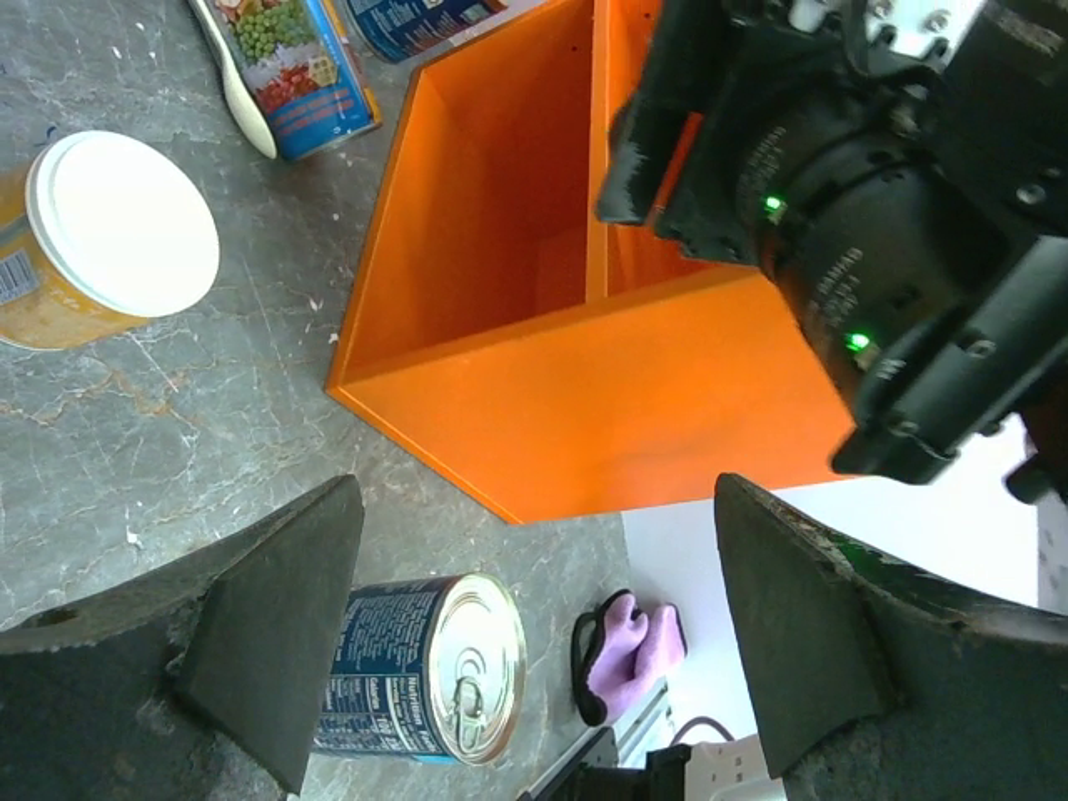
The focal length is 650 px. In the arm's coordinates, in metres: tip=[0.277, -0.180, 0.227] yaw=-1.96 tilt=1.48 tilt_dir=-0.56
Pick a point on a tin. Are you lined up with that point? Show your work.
Tin: at (428, 675)
Where the gripper would land, going straight down: (14, 588)
Gap right in the picture ≈ 0.113 m
Gap up in the picture ≈ -0.025 m
Picture right, in the arm's axes = (cos(yaw), sin(yaw)) = (cos(-1.96), sin(-1.96)) = (-0.379, -0.925)
Picture up, in the arm's axes = (-sin(yaw), cos(yaw)) = (0.925, -0.379)
Move = gap right * picture right + gap up * picture up = 0.113 * (-0.379, -0.925) + (-0.025) * (0.925, -0.379) = (-0.066, -0.095) m
Target = tip + move = (0.277, -0.180) + (-0.066, -0.095) = (0.211, -0.275) m
Length of the move = sqrt((-0.066)^2 + (-0.095)^2) = 0.116 m
Lined up (within 0.02 m)? 0.116 >= 0.02, so no
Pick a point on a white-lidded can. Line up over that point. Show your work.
White-lidded can: at (109, 237)
Where the gripper would land, going straight down: (14, 588)
Gap right in the picture ≈ -0.044 m, after correcting for the viewing angle (in raw pixels, the point is right of the landing spot)
Gap up in the picture ≈ 0.102 m
Picture right, in the arm's axes = (cos(yaw), sin(yaw)) = (cos(-1.96), sin(-1.96)) = (-0.379, -0.925)
Picture up, in the arm's axes = (-sin(yaw), cos(yaw)) = (0.925, -0.379)
Move = gap right * picture right + gap up * picture up = -0.044 * (-0.379, -0.925) + 0.102 * (0.925, -0.379) = (0.111, 0.002) m
Target = tip + move = (0.277, -0.180) + (0.111, 0.002) = (0.388, -0.178) m
Length of the move = sqrt(0.111^2 + 0.002^2) = 0.111 m
Lined up before moving (within 0.02 m)? 0.111 >= 0.02, so no
